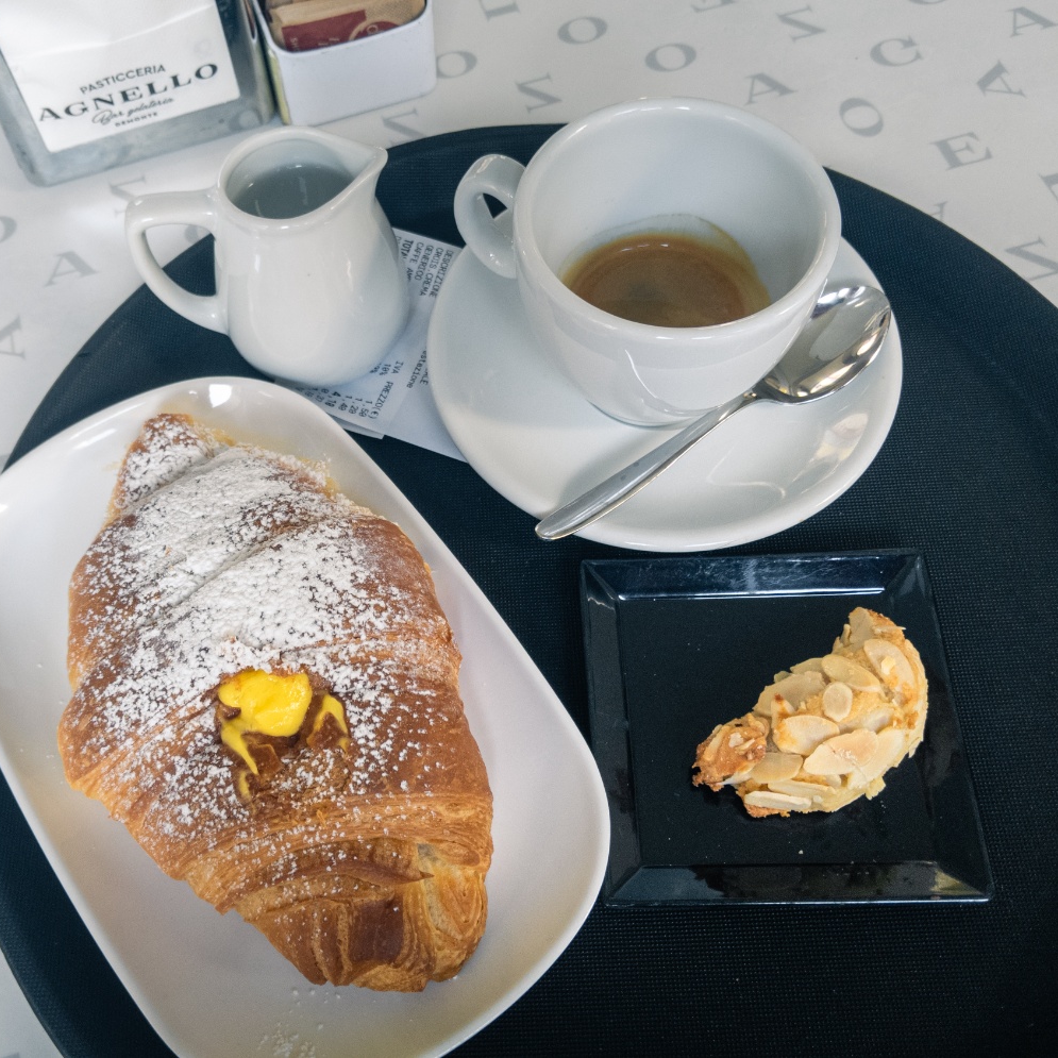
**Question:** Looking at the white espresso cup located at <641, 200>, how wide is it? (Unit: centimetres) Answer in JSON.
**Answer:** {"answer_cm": 9}

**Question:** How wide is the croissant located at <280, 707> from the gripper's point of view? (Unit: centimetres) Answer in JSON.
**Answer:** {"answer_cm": 10}

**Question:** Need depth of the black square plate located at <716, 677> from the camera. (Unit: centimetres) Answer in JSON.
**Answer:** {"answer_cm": 37}

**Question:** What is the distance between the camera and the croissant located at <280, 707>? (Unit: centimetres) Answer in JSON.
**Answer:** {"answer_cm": 34}

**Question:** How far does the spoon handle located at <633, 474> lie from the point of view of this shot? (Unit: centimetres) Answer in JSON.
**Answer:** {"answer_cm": 37}

